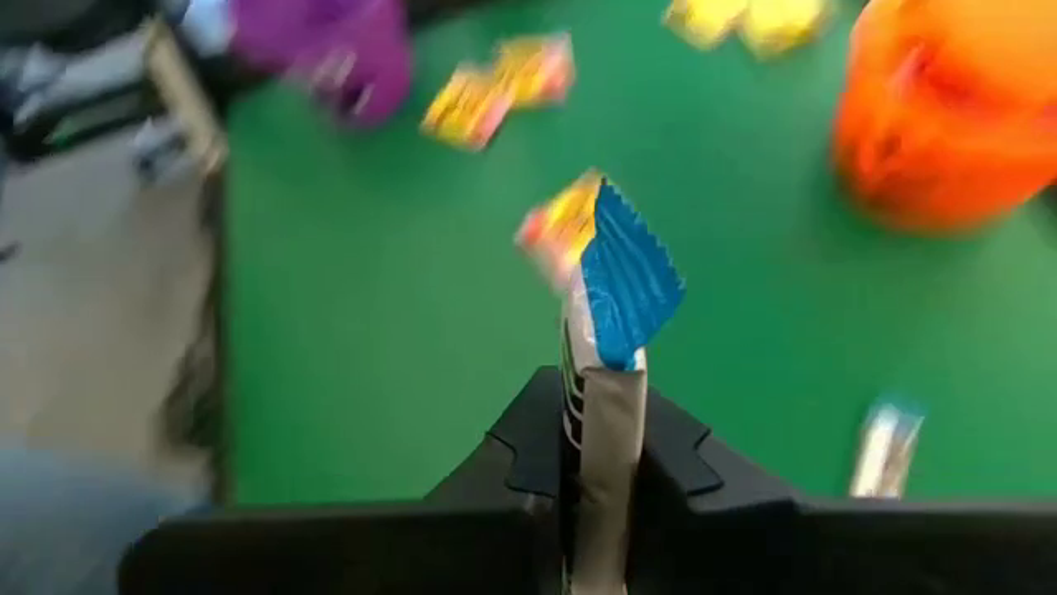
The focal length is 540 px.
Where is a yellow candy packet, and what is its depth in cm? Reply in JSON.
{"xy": [534, 73], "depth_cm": 58.8}
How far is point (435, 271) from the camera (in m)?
0.503
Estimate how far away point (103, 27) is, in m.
0.555
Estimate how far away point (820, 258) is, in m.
0.447
